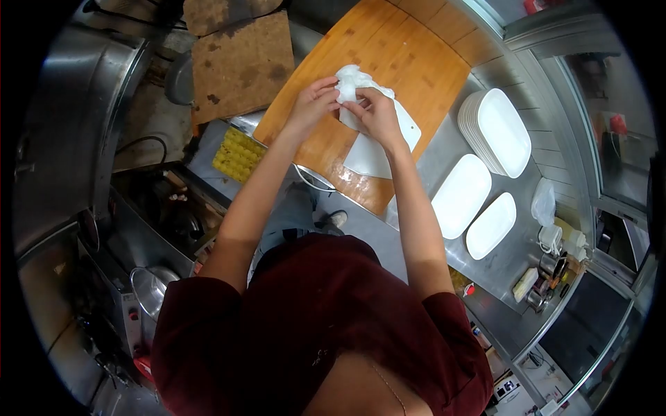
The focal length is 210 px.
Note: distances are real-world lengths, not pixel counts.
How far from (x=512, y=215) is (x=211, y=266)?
31.56 inches

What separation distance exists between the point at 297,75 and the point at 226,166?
1.017 m

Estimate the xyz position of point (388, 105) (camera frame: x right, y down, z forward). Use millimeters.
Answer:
(82, -164, 314)

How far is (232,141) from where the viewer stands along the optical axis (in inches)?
45.59

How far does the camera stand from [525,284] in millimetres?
636

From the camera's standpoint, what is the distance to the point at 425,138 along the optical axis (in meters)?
0.451

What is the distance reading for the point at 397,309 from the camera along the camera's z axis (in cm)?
22.1

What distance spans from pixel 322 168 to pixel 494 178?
19.08 inches

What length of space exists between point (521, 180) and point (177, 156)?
66.63 inches

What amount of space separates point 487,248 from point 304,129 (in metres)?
0.634

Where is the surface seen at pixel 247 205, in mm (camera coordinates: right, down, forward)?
(-139, -2, 306)

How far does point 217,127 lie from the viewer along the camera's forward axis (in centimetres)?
112.8

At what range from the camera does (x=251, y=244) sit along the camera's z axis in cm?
33.1

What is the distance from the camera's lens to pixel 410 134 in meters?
0.444

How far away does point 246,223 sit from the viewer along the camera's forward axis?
1.006 ft

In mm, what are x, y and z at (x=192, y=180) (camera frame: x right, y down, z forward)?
(-973, -176, 1177)

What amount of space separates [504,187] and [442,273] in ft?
1.546

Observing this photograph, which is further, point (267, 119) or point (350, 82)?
point (267, 119)

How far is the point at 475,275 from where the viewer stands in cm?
60.6
